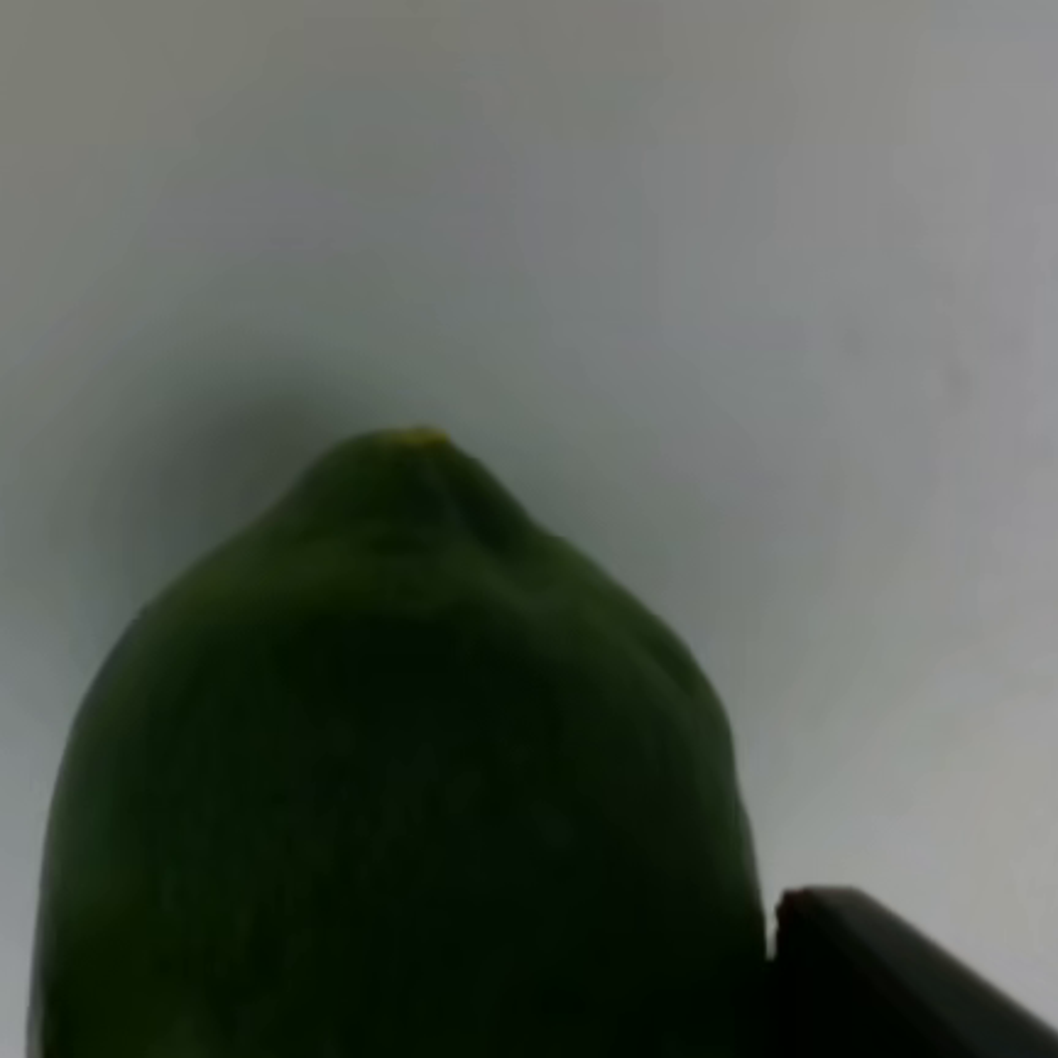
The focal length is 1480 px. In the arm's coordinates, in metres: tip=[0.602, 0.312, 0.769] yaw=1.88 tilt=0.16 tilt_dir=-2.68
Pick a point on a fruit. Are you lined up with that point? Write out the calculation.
Fruit: pixel (400, 846)
Going straight down, the gripper lands at: (355, 809)
Offset right in the image ≈ 0.001 m
Offset up in the image ≈ 0.021 m, ignoring height (the point only appears below the landing spot because of the viewpoint)
Image right, in the arm's axes = (cos(yaw), sin(yaw)) = (cos(1.88), sin(1.88)) = (-0.304, 0.953)
Image up, in the arm's axes = (-sin(yaw), cos(yaw)) = (-0.953, -0.304)
Move = offset right · image right + offset up · image up = 0.001 · (-0.304, 0.953) + 0.021 · (-0.953, -0.304) = (-0.020, -0.005) m
New position = tip + move = (0.602, 0.312) + (-0.020, -0.005) = (0.582, 0.307) m
Length of the move = √((-0.020)² + (-0.005)²) = 0.021 m
Lined up (within 0.02 m)? 0.021 ≥ 0.02, so no
